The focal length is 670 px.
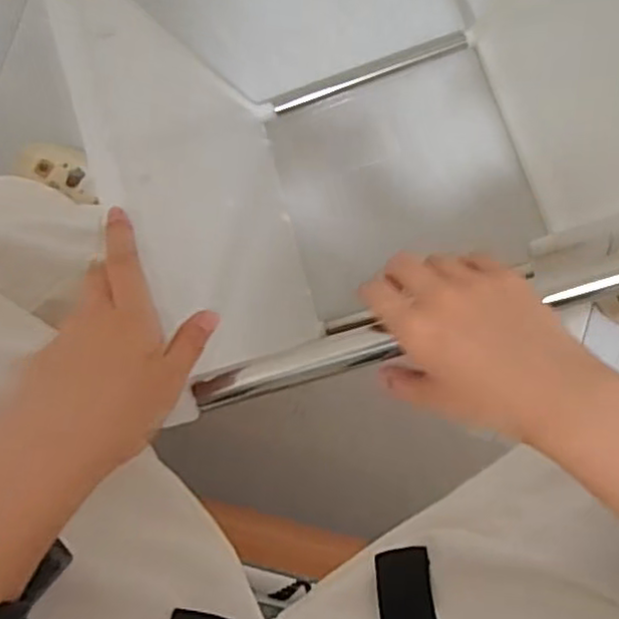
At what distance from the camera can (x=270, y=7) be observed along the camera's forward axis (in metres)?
0.823

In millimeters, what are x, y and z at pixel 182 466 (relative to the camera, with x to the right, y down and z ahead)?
(-141, 173, 794)

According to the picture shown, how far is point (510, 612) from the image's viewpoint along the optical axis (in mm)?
369

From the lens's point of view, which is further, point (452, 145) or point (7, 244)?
point (452, 145)

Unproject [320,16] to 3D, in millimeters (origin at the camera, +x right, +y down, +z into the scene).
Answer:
(15, -381, 834)

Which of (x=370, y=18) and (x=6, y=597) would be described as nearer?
(x=6, y=597)

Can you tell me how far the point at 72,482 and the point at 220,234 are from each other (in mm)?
292

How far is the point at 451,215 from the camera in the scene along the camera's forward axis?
81.1 cm

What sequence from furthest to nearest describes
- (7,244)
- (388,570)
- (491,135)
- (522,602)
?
(491,135) > (7,244) > (388,570) > (522,602)

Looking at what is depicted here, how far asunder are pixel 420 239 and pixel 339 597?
0.504m

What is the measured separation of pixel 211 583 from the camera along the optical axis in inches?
15.58

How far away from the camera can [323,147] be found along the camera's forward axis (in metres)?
0.812

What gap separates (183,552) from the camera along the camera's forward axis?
1.327ft

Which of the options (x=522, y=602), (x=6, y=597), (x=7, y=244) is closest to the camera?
(x=6, y=597)

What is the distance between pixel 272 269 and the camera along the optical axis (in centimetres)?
69.2

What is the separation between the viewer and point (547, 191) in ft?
2.546

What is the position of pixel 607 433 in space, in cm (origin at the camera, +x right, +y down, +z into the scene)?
(12.7, 5.2, 27.9)

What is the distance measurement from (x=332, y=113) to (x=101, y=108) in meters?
0.451

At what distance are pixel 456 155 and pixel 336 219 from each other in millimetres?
170

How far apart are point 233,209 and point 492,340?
35.3 cm

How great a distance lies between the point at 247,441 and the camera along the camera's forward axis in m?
0.812

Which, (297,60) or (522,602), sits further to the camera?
(297,60)

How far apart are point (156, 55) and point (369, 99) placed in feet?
1.215
